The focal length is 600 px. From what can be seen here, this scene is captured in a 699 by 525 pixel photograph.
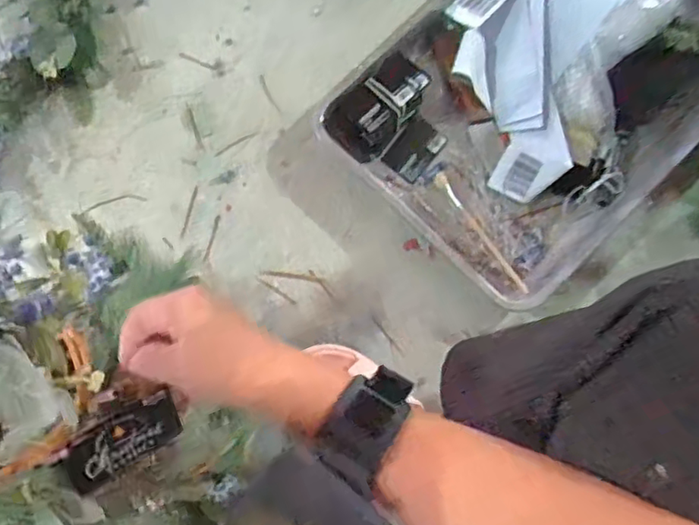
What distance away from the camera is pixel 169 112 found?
0.761 meters

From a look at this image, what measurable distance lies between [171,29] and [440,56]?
0.349 metres

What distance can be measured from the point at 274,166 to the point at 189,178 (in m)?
0.106

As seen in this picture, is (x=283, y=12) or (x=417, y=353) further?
(x=283, y=12)

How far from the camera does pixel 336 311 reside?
27.74 inches

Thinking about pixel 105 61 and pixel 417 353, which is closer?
pixel 417 353

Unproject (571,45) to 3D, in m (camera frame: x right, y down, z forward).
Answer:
(0.256, -0.251, 0.741)

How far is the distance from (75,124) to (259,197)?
256 millimetres

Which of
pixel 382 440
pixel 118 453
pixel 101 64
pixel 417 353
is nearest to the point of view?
pixel 382 440

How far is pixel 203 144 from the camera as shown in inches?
29.42

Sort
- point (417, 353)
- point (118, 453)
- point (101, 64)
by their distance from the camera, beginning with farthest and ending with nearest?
point (101, 64), point (417, 353), point (118, 453)

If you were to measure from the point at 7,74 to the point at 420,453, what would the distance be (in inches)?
28.57

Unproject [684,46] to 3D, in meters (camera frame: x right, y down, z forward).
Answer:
(0.408, -0.262, 0.788)

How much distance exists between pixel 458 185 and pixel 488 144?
0.221 feet

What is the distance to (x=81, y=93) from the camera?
0.759 m

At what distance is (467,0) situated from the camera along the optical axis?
76.6cm

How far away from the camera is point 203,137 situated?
0.750m

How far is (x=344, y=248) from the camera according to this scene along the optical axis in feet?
2.374

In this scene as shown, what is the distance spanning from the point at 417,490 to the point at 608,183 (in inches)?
22.17

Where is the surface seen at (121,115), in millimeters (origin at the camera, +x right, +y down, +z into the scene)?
(-292, -185, 757)

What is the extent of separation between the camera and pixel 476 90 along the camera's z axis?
749 millimetres

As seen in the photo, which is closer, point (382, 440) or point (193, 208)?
point (382, 440)

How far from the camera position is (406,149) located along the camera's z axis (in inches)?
29.67
